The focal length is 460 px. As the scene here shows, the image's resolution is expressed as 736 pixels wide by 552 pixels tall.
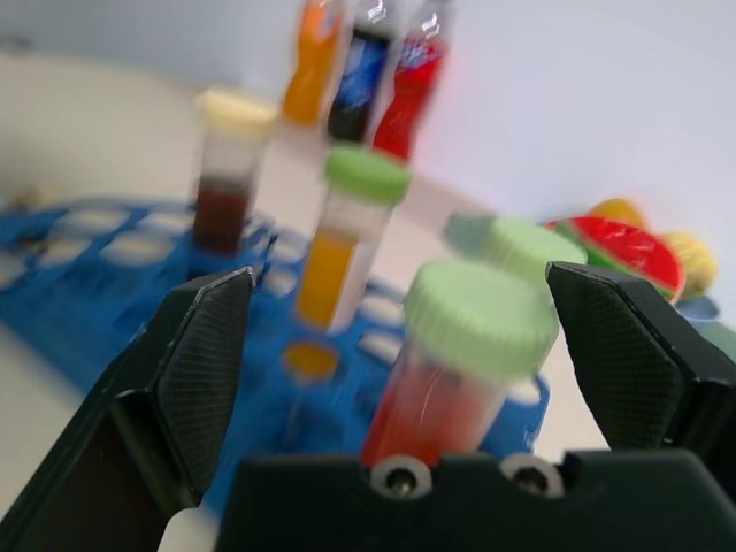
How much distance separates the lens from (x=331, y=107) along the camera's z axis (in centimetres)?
67.8

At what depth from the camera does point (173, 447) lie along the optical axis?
6.5 cm

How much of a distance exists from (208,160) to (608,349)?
0.591 feet

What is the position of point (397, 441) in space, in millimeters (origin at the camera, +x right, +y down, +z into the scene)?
(9, 42, 113)

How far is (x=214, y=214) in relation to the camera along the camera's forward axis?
22.0 centimetres

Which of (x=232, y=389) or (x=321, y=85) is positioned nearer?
(x=232, y=389)

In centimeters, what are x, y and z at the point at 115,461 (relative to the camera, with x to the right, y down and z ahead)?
(-3.2, 2.5, 5.9)

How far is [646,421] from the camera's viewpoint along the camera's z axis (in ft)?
0.223

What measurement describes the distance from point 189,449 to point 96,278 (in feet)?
0.493

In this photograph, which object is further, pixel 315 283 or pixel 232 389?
pixel 315 283

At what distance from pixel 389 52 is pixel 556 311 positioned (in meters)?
0.610

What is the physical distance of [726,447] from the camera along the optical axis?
59mm

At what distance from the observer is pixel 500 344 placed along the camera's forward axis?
0.317 ft

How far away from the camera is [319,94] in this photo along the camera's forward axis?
0.697m

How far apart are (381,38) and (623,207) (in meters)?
0.381

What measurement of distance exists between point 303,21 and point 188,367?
0.711 m

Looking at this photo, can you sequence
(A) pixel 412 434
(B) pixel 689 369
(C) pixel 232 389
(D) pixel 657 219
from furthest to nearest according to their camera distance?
1. (D) pixel 657 219
2. (A) pixel 412 434
3. (C) pixel 232 389
4. (B) pixel 689 369

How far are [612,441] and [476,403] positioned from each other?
3.7 centimetres

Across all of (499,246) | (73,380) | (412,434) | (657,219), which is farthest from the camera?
(657,219)

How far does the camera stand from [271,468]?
53mm

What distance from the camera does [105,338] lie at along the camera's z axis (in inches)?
6.55

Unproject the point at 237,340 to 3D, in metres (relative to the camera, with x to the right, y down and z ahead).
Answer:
(-0.025, 0.014, 0.093)

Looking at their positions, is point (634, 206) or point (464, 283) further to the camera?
point (634, 206)
